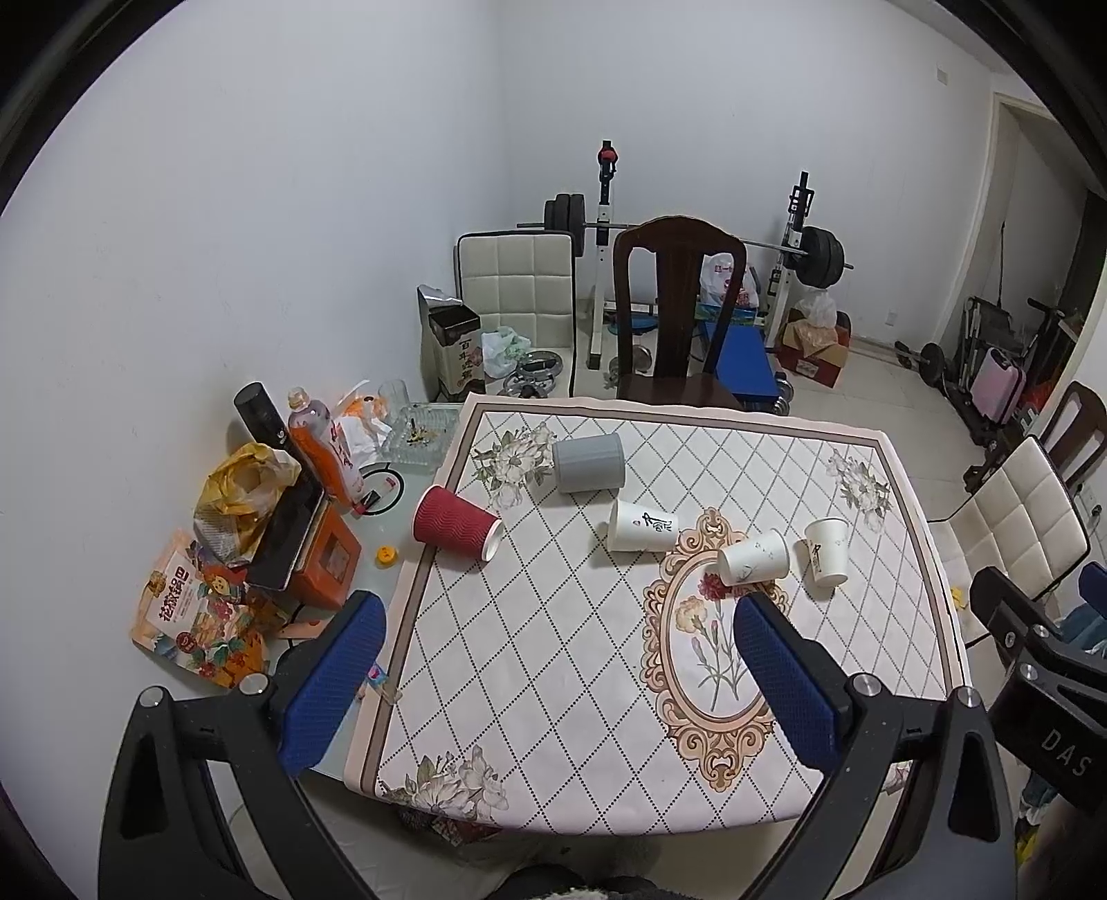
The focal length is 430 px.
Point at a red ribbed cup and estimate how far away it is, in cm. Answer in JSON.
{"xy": [457, 530], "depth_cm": 55.9}
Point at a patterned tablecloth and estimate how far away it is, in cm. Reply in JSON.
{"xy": [554, 665], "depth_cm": 49.6}
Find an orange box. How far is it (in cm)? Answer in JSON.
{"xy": [326, 561], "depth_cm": 51.2}
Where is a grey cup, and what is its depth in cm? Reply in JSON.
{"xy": [589, 464], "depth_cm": 62.5}
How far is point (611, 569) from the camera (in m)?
0.585
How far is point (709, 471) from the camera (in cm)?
69.9
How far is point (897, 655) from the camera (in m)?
0.445
